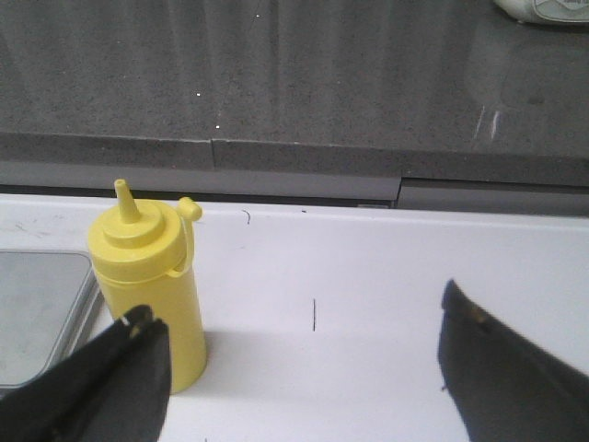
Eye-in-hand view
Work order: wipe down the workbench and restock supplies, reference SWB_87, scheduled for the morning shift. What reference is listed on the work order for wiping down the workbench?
The work order's reference is SWB_87.

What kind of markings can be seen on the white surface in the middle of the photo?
Short, thin black lines

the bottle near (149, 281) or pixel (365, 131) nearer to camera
bottle near (149, 281)

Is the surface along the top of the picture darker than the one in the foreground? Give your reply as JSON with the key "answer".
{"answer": "yes"}

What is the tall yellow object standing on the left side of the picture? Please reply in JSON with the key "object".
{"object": "squeeze bottle"}

